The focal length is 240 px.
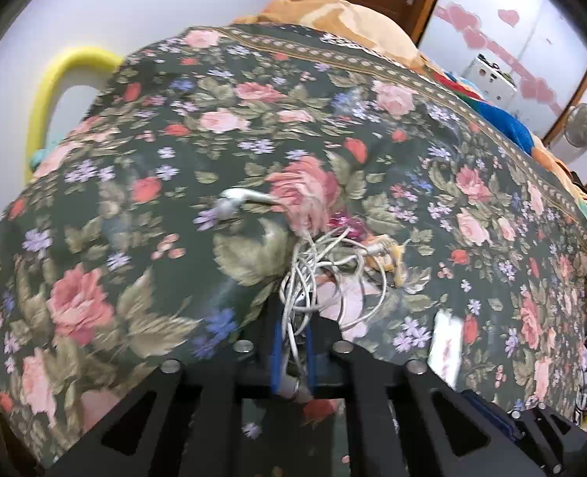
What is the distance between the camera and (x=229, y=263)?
107 mm

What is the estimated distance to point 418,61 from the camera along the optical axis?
11.43 inches

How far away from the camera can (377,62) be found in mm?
247

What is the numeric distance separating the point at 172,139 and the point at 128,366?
0.163m

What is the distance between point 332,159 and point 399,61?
0.292 meters

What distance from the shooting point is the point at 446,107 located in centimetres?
22.5

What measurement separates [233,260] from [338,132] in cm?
15.6

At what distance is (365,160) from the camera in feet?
0.622

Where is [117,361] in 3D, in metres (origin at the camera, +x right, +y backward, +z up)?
(-0.078, -0.073, -0.054)

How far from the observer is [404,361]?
4.68 inches

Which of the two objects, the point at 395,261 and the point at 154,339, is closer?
the point at 154,339

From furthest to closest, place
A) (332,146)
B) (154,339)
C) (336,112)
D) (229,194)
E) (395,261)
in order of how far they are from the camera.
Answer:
(336,112) → (332,146) → (395,261) → (229,194) → (154,339)

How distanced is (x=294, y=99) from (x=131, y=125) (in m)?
0.172

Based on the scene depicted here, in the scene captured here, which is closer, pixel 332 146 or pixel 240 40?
pixel 332 146

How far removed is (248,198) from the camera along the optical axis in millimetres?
132

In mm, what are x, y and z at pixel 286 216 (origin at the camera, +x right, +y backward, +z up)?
(-4, -126, 12)

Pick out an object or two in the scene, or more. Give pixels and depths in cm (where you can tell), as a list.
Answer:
- floral bedspread (138, 185): 13.5 cm
- yellow curved bar (45, 103)

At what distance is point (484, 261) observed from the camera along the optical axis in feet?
0.543
